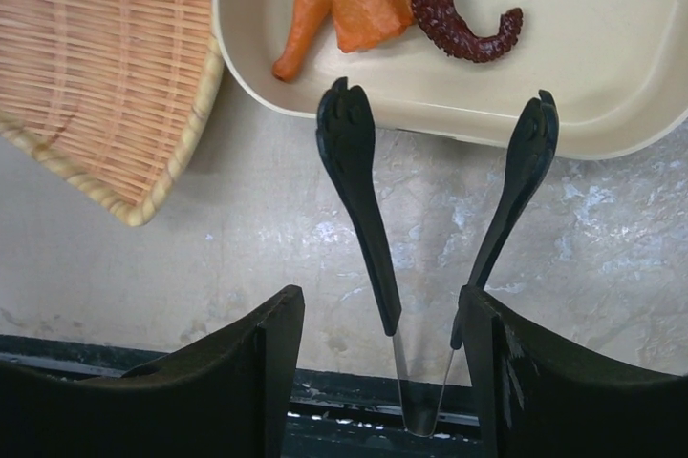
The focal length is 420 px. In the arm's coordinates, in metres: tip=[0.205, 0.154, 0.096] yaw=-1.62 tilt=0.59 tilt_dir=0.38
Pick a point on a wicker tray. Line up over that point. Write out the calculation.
Wicker tray: at (99, 69)
Spot straight below the gripper: (426, 239)
Error right in the image ≈ -0.185 m
Error up in the image ≈ 0.092 m
Image right, in the arm's axes = (cos(yaw), sin(yaw)) = (cos(-1.62), sin(-1.62)) = (-0.049, -0.999)
Image up, in the arm's axes = (-sin(yaw), cos(yaw)) = (0.999, -0.049)
Move = error right · image right + error up · image up = -0.185 · (-0.049, -0.999) + 0.092 · (0.999, -0.049) = (0.101, 0.180) m
Goal = tip + move = (0.205, 0.154) + (0.101, 0.180) = (0.306, 0.334) m
Distance to move = √(0.101² + 0.180²) = 0.206 m
Lined up before moving (within 0.02 m)? 0.206 ≥ 0.02, so no
